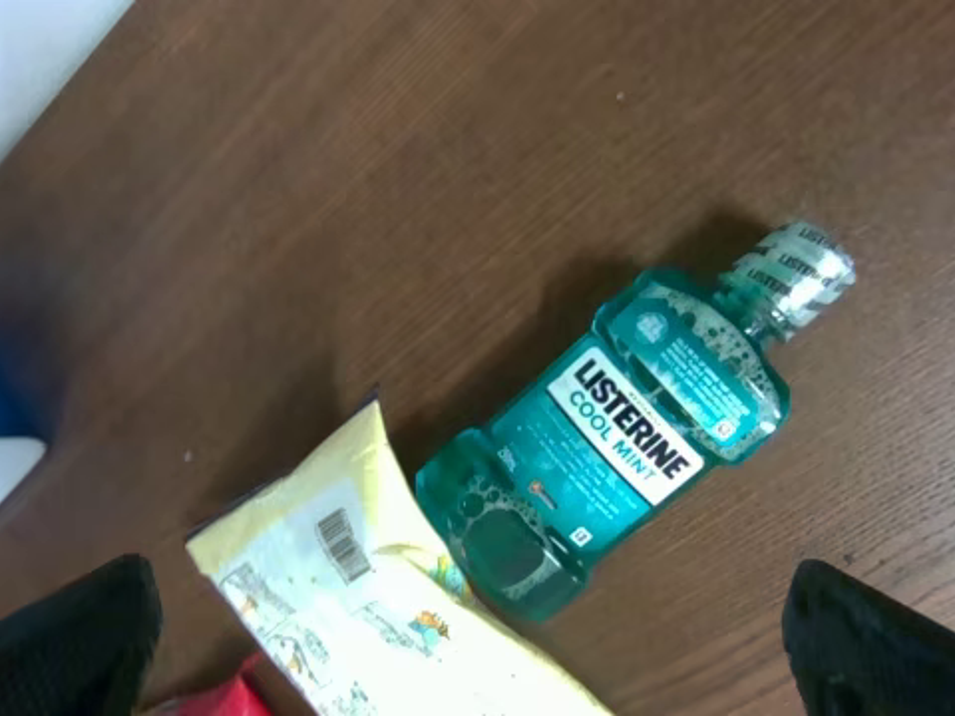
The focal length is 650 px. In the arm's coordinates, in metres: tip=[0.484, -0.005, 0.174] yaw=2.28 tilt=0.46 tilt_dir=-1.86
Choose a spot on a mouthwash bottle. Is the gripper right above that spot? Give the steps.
Mouthwash bottle: pixel (657, 404)
Going straight down, the gripper lands at: (574, 433)
Offset right in the picture: about 0.030 m
Offset up in the picture: about 0.011 m
Picture right, in the arm's axes = (cos(yaw), sin(yaw)) = (cos(2.28), sin(2.28)) = (-0.651, 0.759)
Picture up, in the arm's axes = (-sin(yaw), cos(yaw)) = (-0.759, -0.651)
Move = offset right * picture right + offset up * picture up = 0.030 * (-0.651, 0.759) + 0.011 * (-0.759, -0.651) = (-0.028, 0.016) m
New position = tip + move = (0.484, -0.005) + (-0.028, 0.016) = (0.456, 0.011) m
Distance to move = sqrt((-0.028)^2 + 0.016^2) = 0.032 m
Lined up (within 0.02 m)? 0.032 >= 0.02, so no
